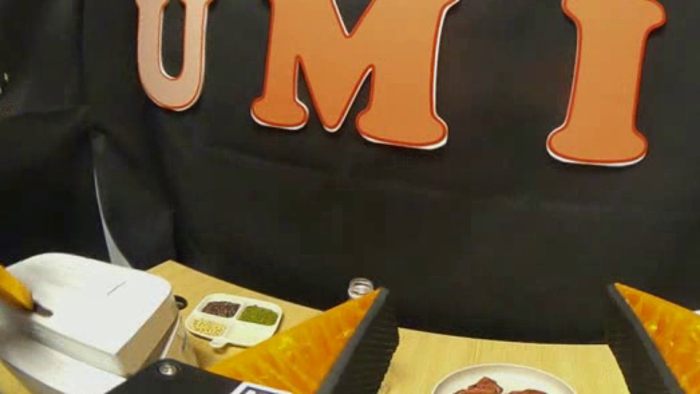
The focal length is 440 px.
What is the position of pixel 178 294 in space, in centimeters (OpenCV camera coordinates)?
(-35.8, 23.4, 79.7)

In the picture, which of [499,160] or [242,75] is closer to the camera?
[499,160]

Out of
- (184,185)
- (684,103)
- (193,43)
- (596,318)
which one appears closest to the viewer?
(684,103)

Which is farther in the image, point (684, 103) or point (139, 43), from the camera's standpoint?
point (139, 43)

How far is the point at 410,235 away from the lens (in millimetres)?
710

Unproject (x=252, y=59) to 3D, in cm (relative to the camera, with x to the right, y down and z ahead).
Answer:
(-18.4, -25.5, 70.7)

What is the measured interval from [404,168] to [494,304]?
312mm

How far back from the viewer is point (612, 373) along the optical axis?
529 mm

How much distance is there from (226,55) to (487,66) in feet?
1.532

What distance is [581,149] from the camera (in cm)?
55.8

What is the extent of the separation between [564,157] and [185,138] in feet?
2.313

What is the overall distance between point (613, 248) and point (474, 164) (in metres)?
0.280

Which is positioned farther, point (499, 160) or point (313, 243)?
point (313, 243)

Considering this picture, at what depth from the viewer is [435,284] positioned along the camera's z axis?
72.7cm

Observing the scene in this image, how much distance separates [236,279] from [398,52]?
636 millimetres

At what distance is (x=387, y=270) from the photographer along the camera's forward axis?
0.751m

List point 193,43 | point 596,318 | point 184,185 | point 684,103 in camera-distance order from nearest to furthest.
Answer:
point 684,103 → point 596,318 → point 193,43 → point 184,185

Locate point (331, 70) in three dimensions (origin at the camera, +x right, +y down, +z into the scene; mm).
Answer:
(-36, -223, 657)

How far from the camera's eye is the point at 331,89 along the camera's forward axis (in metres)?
0.669

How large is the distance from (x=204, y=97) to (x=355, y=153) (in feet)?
1.080

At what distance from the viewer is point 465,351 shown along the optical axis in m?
0.654

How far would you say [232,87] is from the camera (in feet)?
2.436

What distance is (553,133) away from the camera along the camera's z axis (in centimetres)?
56.5
